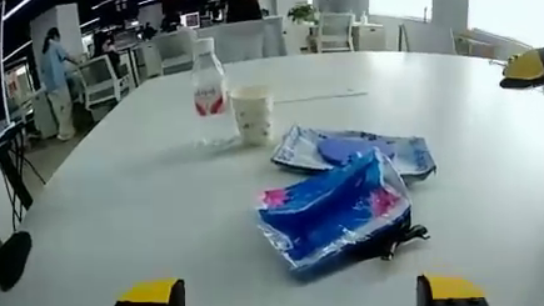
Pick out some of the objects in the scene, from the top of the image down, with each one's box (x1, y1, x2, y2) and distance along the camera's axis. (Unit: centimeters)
- green potted plant: [288, 2, 315, 24]; 336.1 cm
- white office chair: [316, 12, 354, 52]; 312.1 cm
- black monitor: [181, 12, 200, 29]; 292.6 cm
- white office chair: [263, 16, 288, 57]; 126.8 cm
- white office chair: [213, 20, 265, 64]; 121.9 cm
- white office chair: [399, 22, 456, 55]; 268.8 cm
- white office chair: [151, 27, 196, 75]; 247.6 cm
- clear plastic bottle: [191, 37, 236, 146]; 38.9 cm
- white office chair: [76, 55, 130, 110]; 216.5 cm
- paper cup: [230, 86, 273, 146]; 37.7 cm
- blue plastic package: [271, 125, 436, 180]; 37.6 cm
- blue plastic package: [258, 149, 411, 279]; 23.6 cm
- black clip: [381, 225, 430, 261]; 22.9 cm

